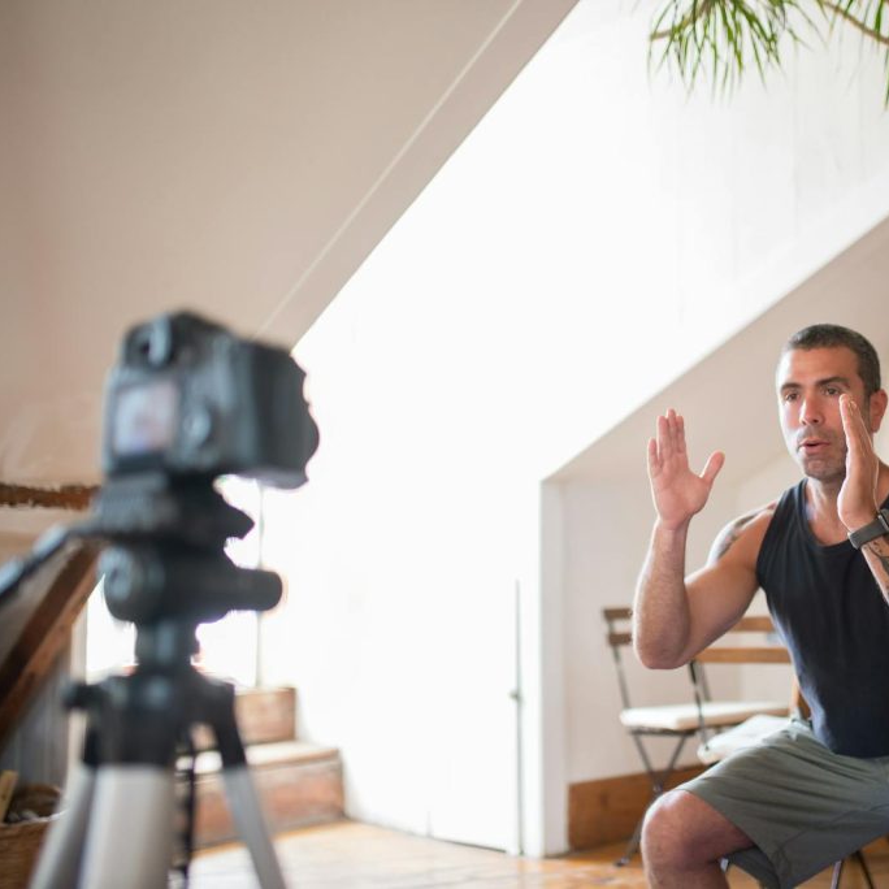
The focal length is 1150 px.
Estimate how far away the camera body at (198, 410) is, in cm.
86.3
